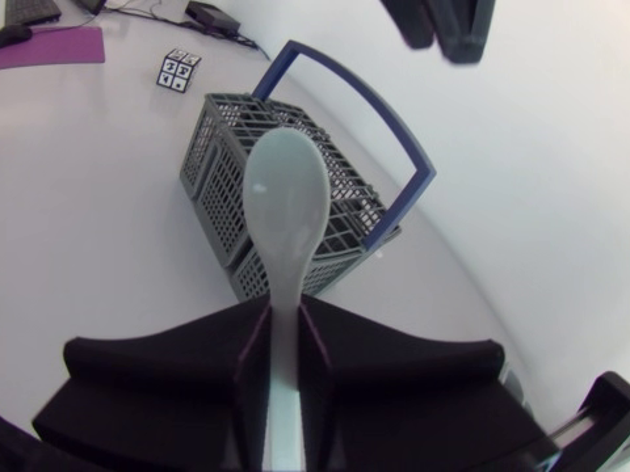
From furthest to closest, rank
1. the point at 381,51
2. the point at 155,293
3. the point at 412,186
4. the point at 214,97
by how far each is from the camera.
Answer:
1. the point at 381,51
2. the point at 214,97
3. the point at 155,293
4. the point at 412,186

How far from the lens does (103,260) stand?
23.1 cm

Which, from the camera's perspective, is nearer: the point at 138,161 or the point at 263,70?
the point at 138,161

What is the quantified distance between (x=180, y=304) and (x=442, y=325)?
41.7 centimetres

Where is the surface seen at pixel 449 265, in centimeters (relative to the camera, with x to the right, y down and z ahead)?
(30.1, 6.8, 61.9)

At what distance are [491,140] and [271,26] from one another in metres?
0.790

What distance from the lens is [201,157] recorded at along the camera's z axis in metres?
0.303

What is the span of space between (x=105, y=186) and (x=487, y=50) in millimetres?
759

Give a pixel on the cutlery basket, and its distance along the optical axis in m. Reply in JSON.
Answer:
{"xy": [214, 150], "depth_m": 0.281}

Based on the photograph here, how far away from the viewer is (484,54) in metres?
0.499

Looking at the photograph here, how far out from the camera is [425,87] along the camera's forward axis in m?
0.614

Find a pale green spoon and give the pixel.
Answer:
[284,197]

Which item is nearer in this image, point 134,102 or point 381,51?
point 134,102

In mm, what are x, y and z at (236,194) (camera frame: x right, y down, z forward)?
(-71, -38, 266)

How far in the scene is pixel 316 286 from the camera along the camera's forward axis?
0.289 m

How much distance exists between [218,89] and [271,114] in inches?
12.76

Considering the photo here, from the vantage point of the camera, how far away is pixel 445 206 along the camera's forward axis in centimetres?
66.7

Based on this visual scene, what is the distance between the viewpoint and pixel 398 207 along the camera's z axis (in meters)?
0.232

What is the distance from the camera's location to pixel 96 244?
0.771ft
